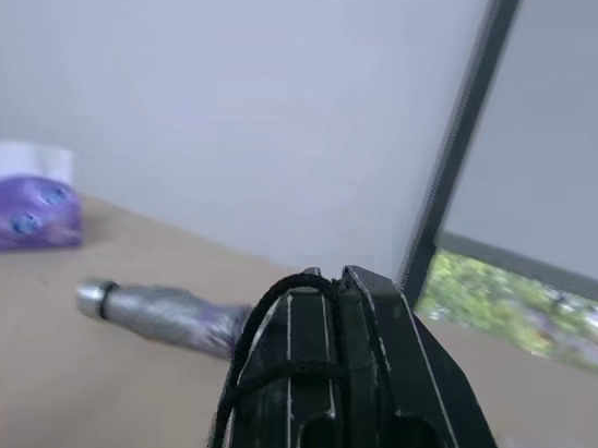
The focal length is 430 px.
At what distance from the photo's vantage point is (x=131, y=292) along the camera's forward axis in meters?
0.359

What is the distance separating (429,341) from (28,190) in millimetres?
485

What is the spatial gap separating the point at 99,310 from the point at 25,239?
0.473 ft

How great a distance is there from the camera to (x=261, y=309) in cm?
8.7

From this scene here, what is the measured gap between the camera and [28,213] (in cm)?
42.6

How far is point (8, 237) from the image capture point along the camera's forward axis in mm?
412

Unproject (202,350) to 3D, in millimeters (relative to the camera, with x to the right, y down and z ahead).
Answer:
(-78, 103, 341)

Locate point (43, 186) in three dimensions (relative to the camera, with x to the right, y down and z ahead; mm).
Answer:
(-276, -40, 450)

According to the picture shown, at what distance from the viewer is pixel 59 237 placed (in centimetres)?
44.0

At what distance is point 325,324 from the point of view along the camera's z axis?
0.071 metres

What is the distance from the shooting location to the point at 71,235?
18.11 inches

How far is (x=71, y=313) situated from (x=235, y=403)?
36.8cm

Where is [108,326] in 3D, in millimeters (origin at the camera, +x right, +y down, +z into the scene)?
(-167, 90, 365)

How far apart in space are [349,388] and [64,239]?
18.30 inches

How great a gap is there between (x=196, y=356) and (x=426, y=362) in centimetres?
32.4

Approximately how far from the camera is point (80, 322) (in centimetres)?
36.3

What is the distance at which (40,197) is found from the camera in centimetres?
44.0
